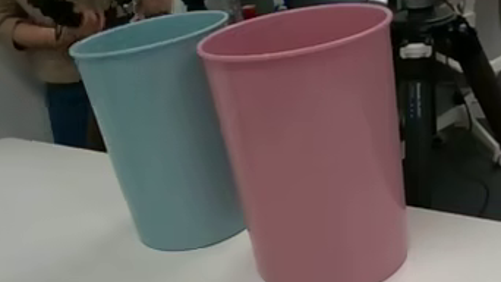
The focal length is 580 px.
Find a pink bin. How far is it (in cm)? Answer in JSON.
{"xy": [311, 122], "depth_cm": 43.5}
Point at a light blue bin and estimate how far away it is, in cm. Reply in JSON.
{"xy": [151, 100], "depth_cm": 54.3}
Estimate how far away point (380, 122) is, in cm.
45.8
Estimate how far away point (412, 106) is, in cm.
80.1
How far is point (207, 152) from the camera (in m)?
0.582
